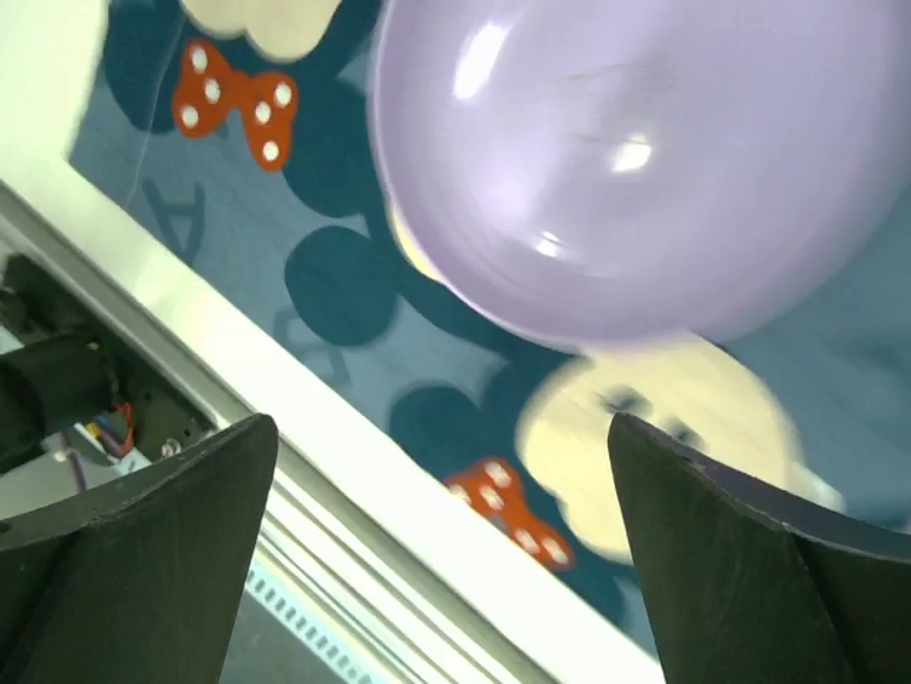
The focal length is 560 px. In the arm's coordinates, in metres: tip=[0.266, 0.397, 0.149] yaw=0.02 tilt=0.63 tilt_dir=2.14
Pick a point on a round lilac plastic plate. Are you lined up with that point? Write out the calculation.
Round lilac plastic plate: at (615, 171)
Where the gripper would land if lowered vertically: (540, 304)
Offset right in the image ≈ 0.026 m
Offset up in the image ≈ 0.059 m
Image right, in the arm's axes = (cos(yaw), sin(yaw)) = (cos(0.02), sin(0.02)) = (1.000, 0.020)
Image up, in the arm's axes = (-sin(yaw), cos(yaw)) = (-0.020, 1.000)
Move = offset right × image right + offset up × image up = 0.026 × (1.000, 0.020) + 0.059 × (-0.020, 1.000) = (0.025, 0.060) m
Goal = tip + move = (0.266, 0.397) + (0.025, 0.060) = (0.291, 0.457) m
Length of the move = √(0.025² + 0.060²) = 0.065 m
Lined up (within 0.02 m)? 0.065 ≥ 0.02, so no
